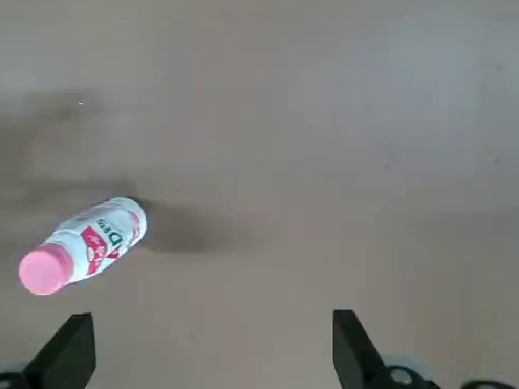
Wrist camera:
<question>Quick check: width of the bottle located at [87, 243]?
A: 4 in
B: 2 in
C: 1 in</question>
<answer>B</answer>
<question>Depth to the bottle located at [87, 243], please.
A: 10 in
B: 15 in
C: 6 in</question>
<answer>B</answer>
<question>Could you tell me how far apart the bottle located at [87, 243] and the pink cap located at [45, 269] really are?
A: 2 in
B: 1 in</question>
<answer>A</answer>
